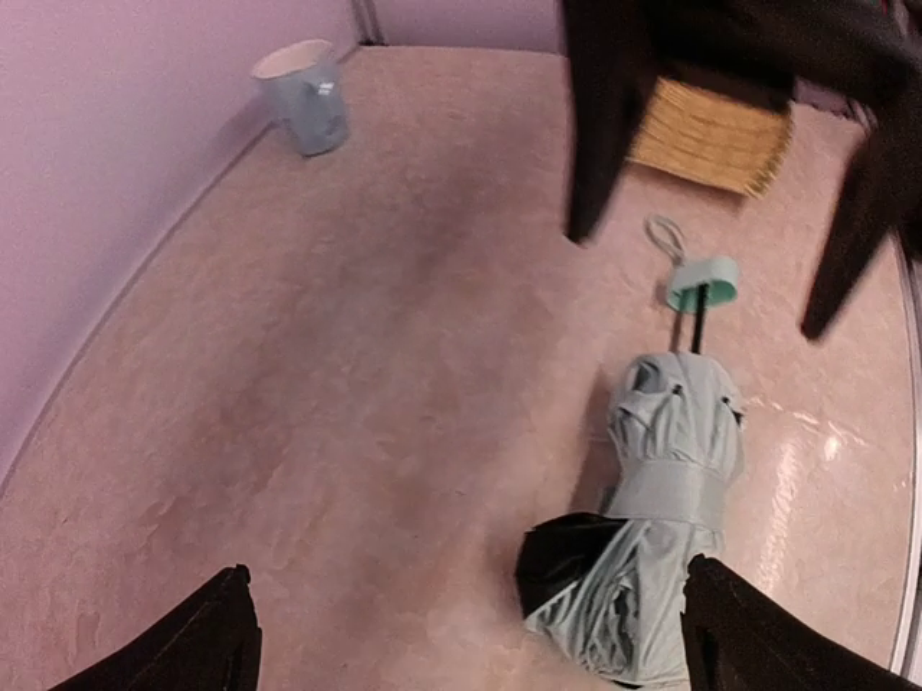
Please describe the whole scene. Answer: A folded grey umbrella with a pale green handle and a wrist loop lies on a pinkish surface. A light-coloured mug stands near the wall behind it, and a tan, woven-looking object sits towards the back. Dark gripper fingers show at the edges of the view.
The umbrella at (656, 547) left of the gripper? Answer: No.
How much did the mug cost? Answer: The photo can't tell me that.
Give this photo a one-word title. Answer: Tabletop
if the hand moves 20 cm straight ahead, does it still fall short of the umbrella at (656, 547) Answer: No.
